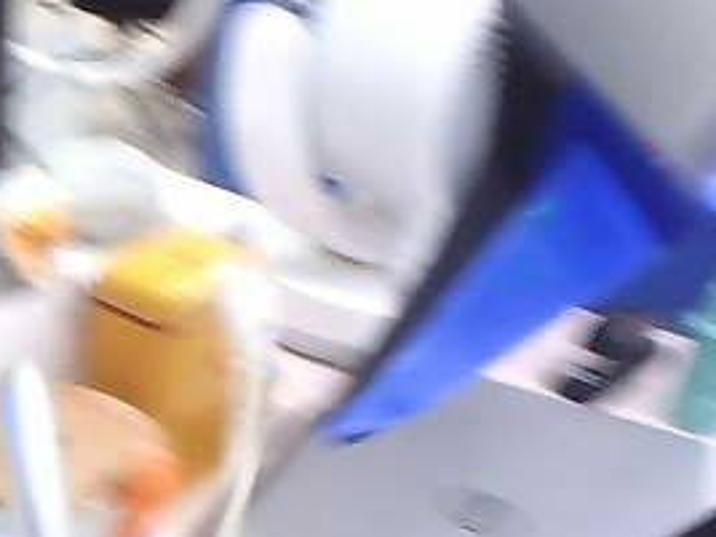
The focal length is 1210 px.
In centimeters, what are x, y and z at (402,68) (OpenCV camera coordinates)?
(2.5, -11.7, 73.3)

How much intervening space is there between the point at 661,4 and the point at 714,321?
70.4 cm

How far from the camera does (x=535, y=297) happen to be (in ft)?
0.75

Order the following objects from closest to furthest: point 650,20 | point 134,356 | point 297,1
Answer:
point 650,20, point 134,356, point 297,1

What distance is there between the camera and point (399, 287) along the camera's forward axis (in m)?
0.84

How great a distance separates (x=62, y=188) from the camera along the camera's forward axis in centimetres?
62.6

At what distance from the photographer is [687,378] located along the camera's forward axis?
813 millimetres

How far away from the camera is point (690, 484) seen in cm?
71.3

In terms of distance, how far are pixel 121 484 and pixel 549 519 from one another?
25.1 centimetres

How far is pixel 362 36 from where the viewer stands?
745 mm

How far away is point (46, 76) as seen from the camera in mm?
780

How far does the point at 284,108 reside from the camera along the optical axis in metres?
0.78

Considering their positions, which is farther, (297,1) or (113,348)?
(297,1)

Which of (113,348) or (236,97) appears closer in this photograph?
(113,348)

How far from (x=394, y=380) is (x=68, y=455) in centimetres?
34.0

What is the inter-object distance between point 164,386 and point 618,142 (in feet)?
1.37

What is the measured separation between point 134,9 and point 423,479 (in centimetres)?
335.1

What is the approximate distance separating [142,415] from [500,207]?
1.277 ft

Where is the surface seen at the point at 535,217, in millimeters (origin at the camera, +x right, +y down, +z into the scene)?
(30, -8, 213)

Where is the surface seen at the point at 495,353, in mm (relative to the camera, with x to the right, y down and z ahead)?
(26, 16, 231)

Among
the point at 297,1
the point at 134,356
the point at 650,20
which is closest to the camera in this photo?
the point at 650,20

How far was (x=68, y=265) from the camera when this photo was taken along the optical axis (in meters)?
0.61

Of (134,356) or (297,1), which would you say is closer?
(134,356)
